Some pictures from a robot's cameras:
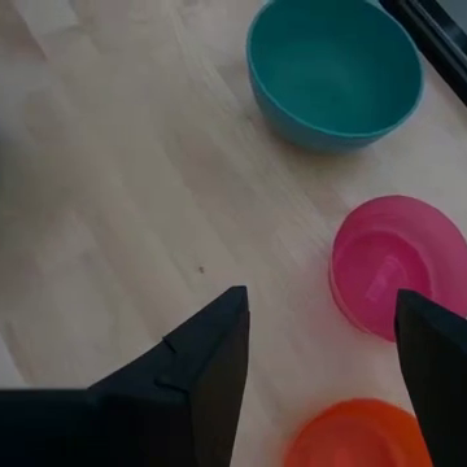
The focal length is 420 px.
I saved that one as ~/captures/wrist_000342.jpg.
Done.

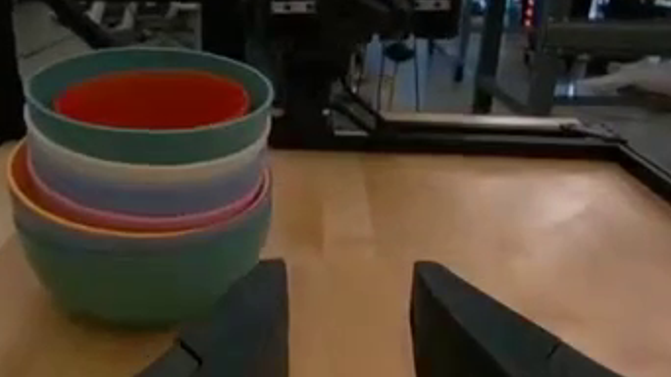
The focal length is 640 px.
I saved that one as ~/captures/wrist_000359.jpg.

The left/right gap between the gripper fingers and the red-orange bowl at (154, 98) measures 0.100 m to the left.
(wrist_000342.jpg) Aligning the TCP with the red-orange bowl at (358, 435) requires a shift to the right.
